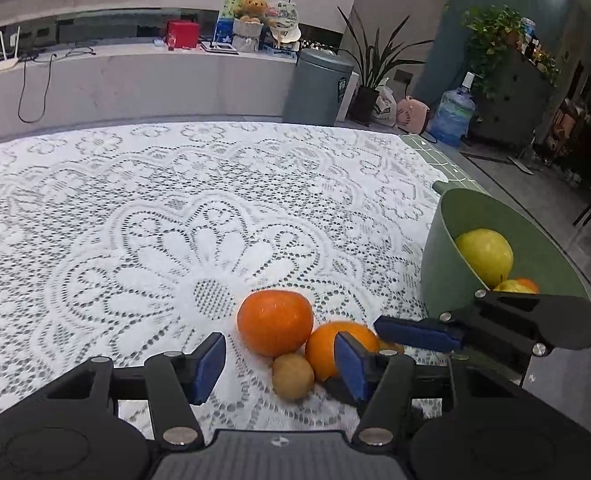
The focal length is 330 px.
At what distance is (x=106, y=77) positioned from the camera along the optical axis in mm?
1087

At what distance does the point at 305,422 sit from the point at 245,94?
152.7 centimetres

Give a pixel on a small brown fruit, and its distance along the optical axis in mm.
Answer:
(293,377), 177 mm

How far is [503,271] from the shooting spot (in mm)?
275

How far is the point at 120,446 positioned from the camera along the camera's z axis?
49 mm

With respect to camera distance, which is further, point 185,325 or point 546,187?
point 546,187

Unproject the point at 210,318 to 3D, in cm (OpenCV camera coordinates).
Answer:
(-5.7, 5.2, 21.3)

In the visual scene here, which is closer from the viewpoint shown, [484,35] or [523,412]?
[523,412]

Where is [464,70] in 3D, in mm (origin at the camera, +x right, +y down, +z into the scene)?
(1349, -1365, 2161)

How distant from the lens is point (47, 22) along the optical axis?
36.98 inches

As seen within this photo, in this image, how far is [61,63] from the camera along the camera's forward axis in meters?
0.938

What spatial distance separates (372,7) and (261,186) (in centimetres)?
190.1

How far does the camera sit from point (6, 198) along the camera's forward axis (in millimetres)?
237

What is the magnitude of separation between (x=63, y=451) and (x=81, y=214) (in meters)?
0.262

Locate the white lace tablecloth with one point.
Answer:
[108,239]

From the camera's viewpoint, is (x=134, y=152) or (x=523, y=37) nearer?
(x=134, y=152)

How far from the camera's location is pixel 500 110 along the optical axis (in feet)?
7.566

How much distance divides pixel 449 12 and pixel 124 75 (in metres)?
2.133

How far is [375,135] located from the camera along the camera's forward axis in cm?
57.4
